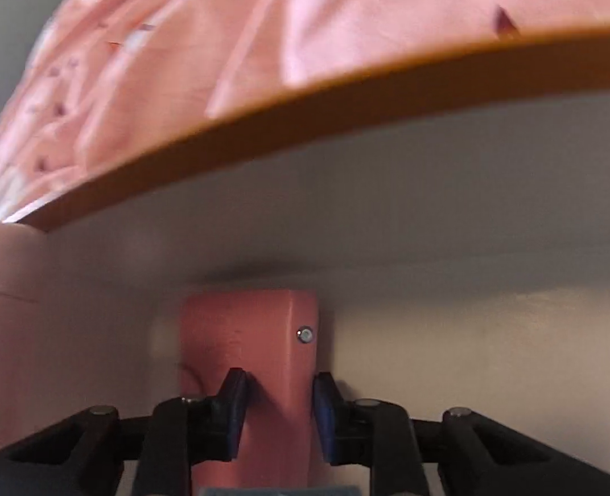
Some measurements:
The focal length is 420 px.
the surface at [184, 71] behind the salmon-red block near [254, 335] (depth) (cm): 9.5
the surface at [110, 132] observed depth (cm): 24.4
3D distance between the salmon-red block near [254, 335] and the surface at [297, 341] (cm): 1.6
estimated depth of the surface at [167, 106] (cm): 23.5
